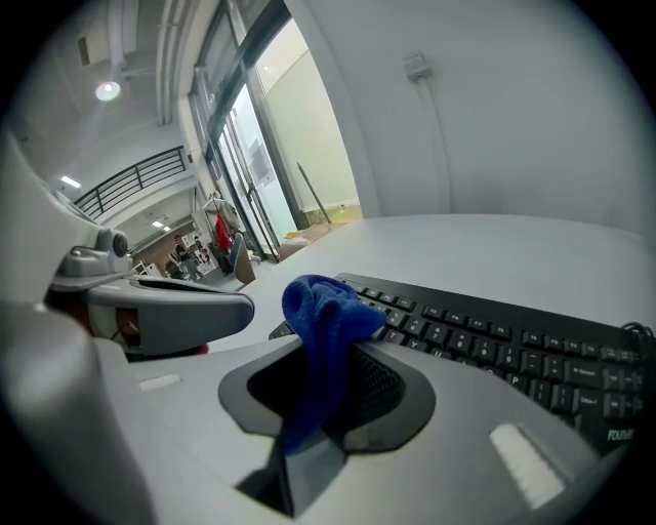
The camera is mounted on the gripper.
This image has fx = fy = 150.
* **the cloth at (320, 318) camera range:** 0.09m
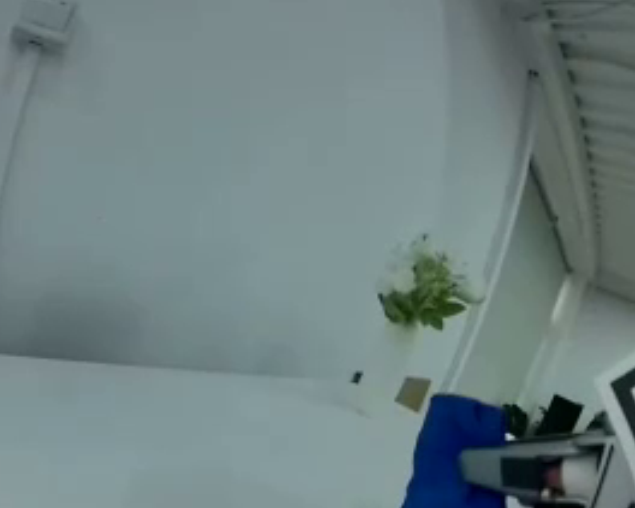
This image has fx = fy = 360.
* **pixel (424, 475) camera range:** 0.24m
